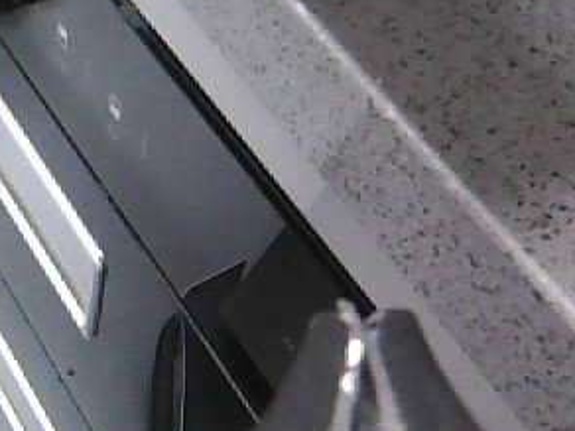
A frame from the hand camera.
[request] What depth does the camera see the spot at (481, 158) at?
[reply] roughly 23.0 cm
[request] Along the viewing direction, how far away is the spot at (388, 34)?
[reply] roughly 25.3 cm
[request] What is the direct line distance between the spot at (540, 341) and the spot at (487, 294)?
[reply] roughly 1.7 cm
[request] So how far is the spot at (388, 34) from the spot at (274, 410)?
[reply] roughly 17.6 cm
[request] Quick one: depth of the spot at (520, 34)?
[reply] roughly 26.5 cm
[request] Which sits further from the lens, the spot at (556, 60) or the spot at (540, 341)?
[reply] the spot at (556, 60)
